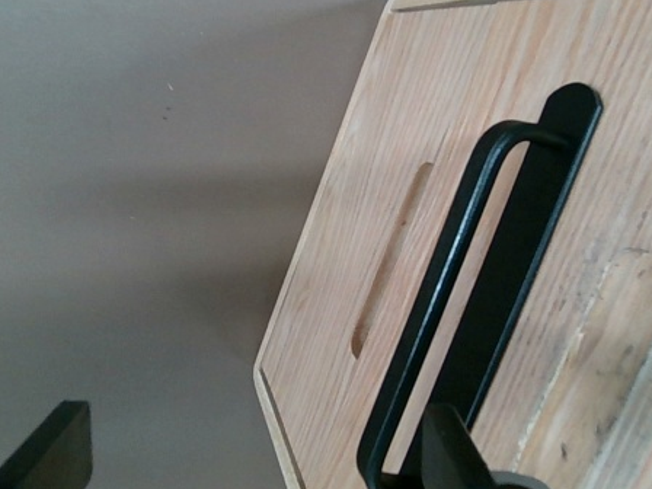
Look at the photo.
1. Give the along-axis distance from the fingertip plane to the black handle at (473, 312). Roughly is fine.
The gripper's remaining advance to be level with the black handle at (473, 312) is 7 cm.
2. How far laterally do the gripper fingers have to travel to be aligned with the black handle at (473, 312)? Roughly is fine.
Seen from the wrist camera, the black handle at (473, 312) is offset from the fingertips by 9 cm right.
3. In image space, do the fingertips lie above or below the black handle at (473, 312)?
In the photo, the fingertips are below the black handle at (473, 312).
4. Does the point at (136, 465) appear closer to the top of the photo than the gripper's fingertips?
No.
